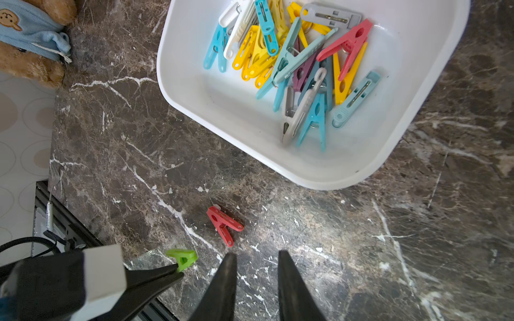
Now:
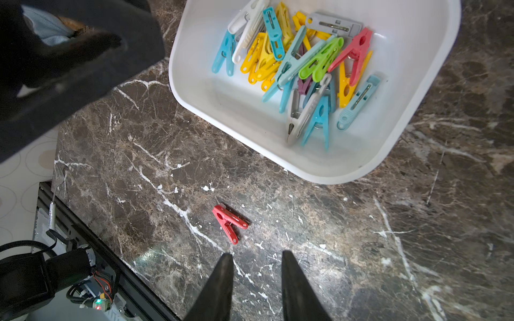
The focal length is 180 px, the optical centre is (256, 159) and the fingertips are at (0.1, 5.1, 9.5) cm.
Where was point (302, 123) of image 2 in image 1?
[297, 123]
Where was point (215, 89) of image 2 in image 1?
[207, 86]
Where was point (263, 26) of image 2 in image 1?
[255, 18]
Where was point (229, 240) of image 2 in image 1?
[224, 242]
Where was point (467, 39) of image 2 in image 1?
[475, 30]
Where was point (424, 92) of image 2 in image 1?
[428, 91]
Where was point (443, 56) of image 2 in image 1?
[449, 51]
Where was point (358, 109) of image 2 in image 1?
[355, 107]
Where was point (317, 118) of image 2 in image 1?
[313, 117]
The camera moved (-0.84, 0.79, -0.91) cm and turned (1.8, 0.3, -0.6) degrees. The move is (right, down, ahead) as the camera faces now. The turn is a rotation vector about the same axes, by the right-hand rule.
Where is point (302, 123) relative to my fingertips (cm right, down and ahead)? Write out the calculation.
Same point in image 1: (297, 123)
Lens distortion: small
Without the rotation = (297, 123) rotated by (-1.8, -0.3, 0.6) degrees = (296, 129)
Parallax in x = 296 - 302 = -6 px, too small to triangulate
Estimated depth ≈ 20.0 cm
Right of the camera ≈ 5.1 cm
Down from the camera ≈ -3.7 cm
From the fingertips = (right, down, depth) - fingertips = (5.1, -3.7, 20.0) - (0.1, 5.1, 9.5) = (5.0, -8.8, 10.5) cm
Is that point where the fingertips would close? no
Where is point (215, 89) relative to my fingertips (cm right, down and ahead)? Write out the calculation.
Same point in image 1: (207, 86)
Lens distortion: small
Without the rotation = (207, 86) rotated by (-1.8, -0.3, 0.6) degrees = (207, 92)
Parallax in x = 207 - 215 = -8 px, too small to triangulate
Estimated depth ≈ 26.4 cm
Right of the camera ≈ -6.0 cm
Down from the camera ≈ -9.5 cm
From the fingertips = (right, down, depth) - fingertips = (-6.0, -9.5, 26.4) - (0.1, 5.1, 9.5) = (-6.1, -14.6, 16.9) cm
Is that point where the fingertips would close? no
